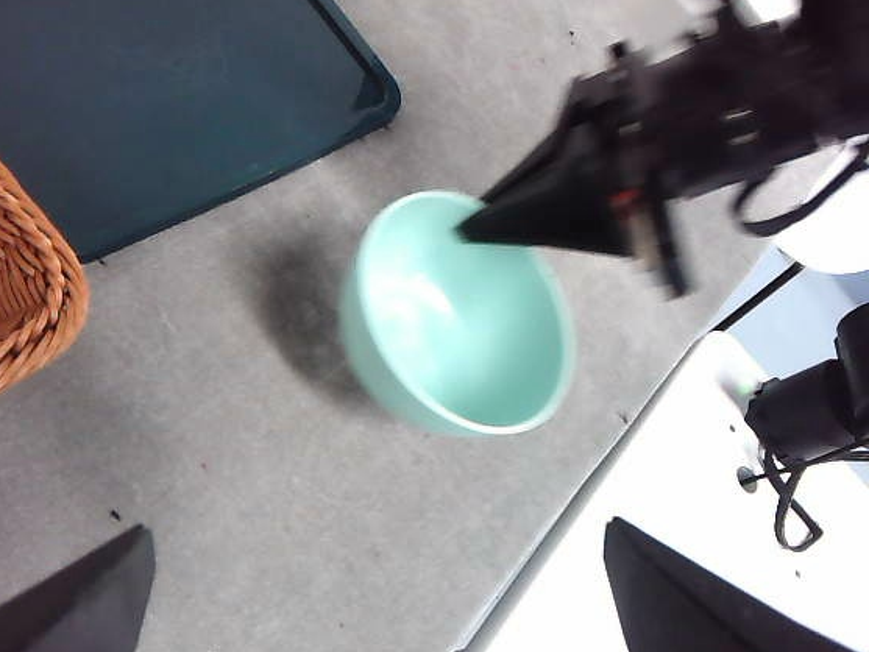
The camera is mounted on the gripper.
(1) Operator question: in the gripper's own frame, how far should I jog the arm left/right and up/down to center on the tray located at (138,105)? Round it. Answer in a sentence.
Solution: The alignment correction needed for the tray located at (138,105) in the gripper's own frame is 13 centimeters left and 7 centimeters up.
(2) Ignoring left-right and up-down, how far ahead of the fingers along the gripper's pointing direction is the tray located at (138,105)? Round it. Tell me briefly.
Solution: Around 30 centimeters forward.
